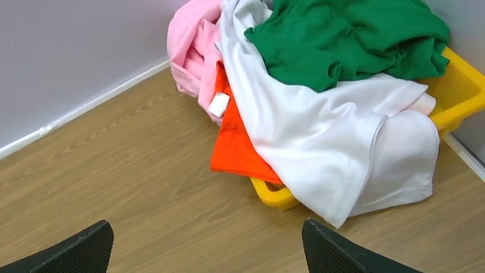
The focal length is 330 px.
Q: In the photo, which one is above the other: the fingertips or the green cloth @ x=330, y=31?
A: the green cloth @ x=330, y=31
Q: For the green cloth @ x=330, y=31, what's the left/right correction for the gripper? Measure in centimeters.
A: right 13.6 centimetres
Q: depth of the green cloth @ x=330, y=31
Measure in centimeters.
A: roughly 37.3 centimetres
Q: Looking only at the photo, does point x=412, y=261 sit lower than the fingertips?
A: yes
